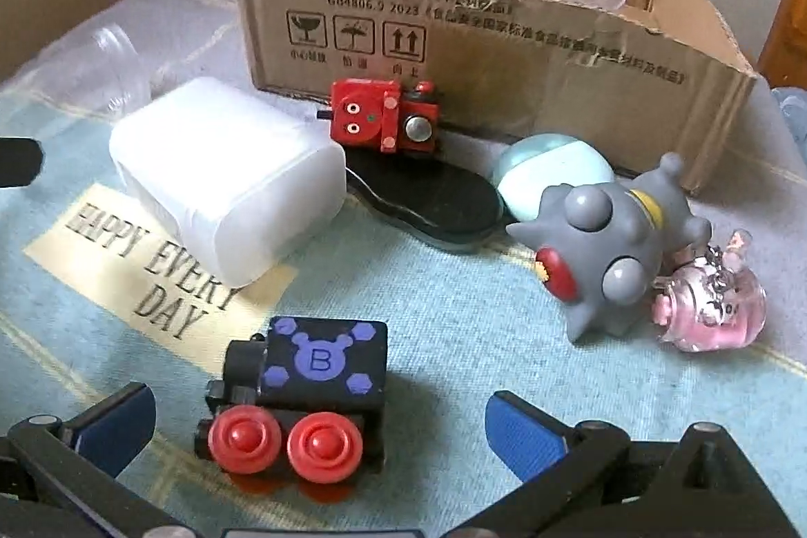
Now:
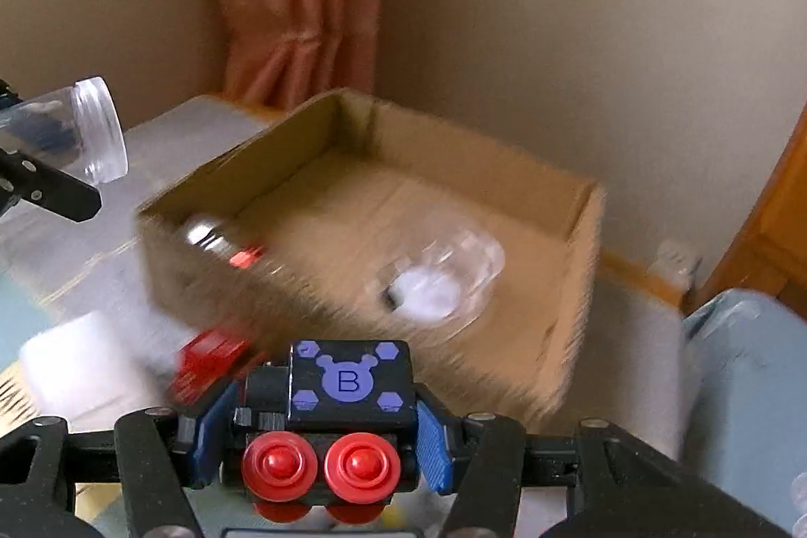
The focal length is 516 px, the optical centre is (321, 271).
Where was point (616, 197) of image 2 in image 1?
hidden
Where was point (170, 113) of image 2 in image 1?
out of view
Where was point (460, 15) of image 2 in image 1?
out of view
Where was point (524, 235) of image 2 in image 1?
hidden
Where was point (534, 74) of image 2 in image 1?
out of view
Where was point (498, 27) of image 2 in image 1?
out of view
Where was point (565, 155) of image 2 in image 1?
out of view
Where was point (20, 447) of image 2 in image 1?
on the gripper
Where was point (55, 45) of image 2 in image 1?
out of view
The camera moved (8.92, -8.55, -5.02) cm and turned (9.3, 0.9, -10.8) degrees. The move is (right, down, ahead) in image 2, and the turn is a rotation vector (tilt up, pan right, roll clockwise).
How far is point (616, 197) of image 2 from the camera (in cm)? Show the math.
Same point in image 1: hidden, so can't triangulate
Estimated depth ≈ 84.1 cm
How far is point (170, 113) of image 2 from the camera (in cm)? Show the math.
Same point in image 1: out of view, so can't triangulate
Estimated depth ≈ 52.8 cm
